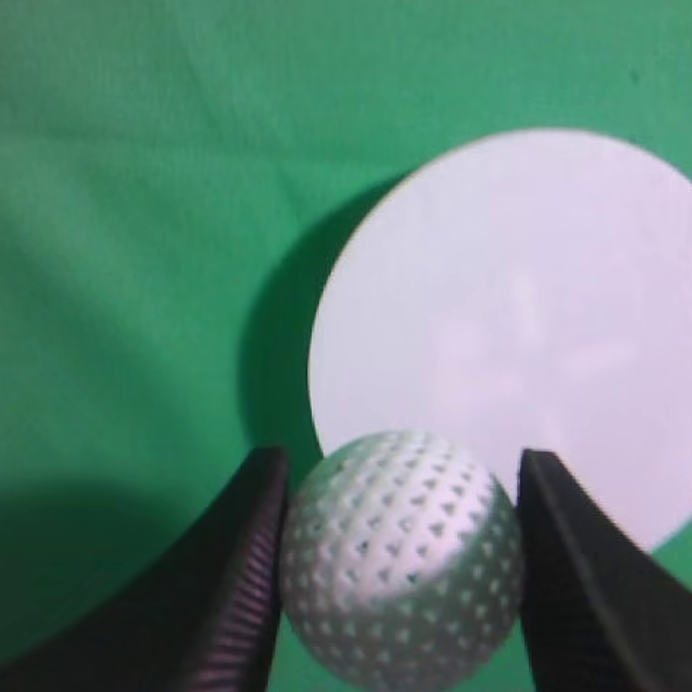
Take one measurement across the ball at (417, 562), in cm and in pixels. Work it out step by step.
Real size ≈ 3.5 cm
Edge pixels: (280, 562), (522, 562)
Size in the image = 522 - 280 = 242 px
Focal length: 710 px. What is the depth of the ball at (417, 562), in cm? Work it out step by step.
Depth = focal length × real size / size in the image = 710 × 3.5 / 242 = 10.3 cm
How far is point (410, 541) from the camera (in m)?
0.10
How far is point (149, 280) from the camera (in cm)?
20.1
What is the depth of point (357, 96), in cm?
19.2
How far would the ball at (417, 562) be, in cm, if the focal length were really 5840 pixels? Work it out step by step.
Depth = focal length × real size / size in the image = 5840 × 3.5 / 242 = 84.5 cm
